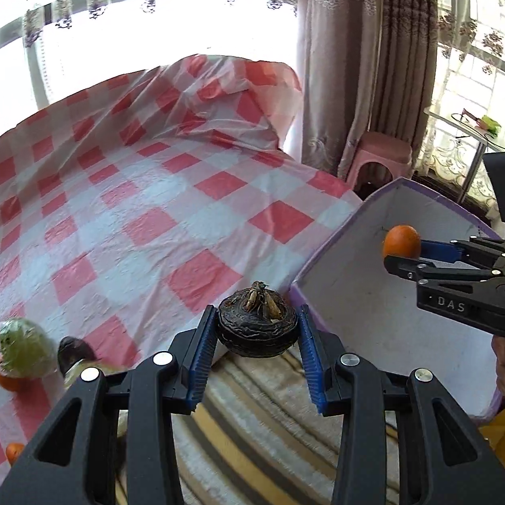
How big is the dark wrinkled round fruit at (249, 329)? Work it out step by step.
True span ≈ 3.4 cm
Opposite edges: (229, 350), (282, 298)
Span in pixels = √((282 − 229)² + (350 − 298)²) = 74 px
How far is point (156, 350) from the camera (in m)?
0.179
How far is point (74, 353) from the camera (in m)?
0.147
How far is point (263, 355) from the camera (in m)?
0.104
